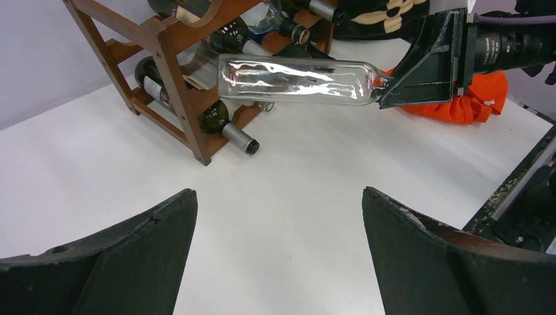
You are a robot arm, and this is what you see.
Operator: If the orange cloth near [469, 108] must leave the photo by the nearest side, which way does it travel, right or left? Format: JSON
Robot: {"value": "right"}
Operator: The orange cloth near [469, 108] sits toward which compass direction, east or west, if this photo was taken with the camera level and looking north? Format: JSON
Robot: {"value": "east"}
